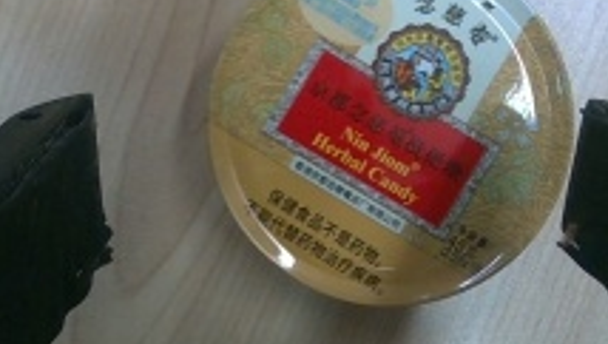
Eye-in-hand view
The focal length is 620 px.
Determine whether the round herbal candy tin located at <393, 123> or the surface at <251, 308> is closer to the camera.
The round herbal candy tin located at <393, 123>.

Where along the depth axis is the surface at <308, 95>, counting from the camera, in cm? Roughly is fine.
Approximately 12 cm.

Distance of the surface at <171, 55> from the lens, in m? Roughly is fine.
Approximately 0.14 m.

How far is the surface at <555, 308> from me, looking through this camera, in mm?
Approximately 144 mm.

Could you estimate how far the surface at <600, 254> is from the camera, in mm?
Approximately 93 mm.

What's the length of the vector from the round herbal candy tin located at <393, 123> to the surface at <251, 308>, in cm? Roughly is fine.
Approximately 6 cm.

